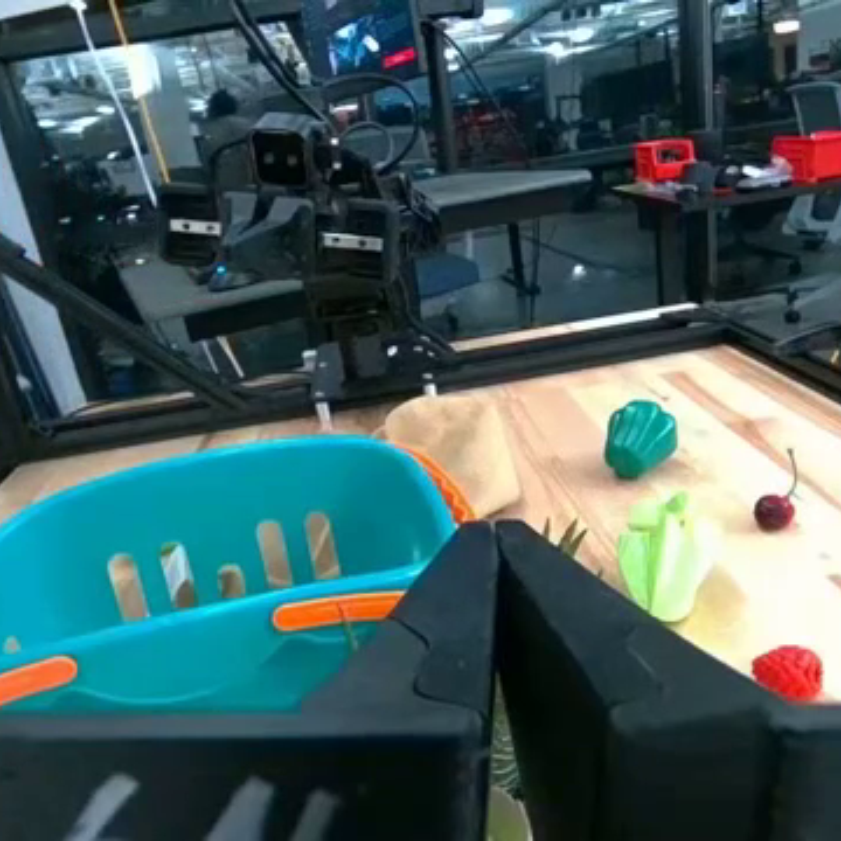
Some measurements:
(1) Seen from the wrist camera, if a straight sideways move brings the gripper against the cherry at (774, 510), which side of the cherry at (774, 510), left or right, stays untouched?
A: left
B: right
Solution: B
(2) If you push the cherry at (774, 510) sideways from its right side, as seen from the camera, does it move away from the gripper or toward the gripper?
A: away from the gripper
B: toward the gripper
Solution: B
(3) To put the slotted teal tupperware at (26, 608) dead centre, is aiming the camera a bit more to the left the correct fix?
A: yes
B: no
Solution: A
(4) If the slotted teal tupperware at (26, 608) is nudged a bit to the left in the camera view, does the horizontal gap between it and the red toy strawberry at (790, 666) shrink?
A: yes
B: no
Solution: B
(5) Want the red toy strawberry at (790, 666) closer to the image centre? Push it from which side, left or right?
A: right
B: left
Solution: A
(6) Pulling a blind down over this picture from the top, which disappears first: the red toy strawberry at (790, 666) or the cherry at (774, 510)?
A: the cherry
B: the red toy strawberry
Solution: A
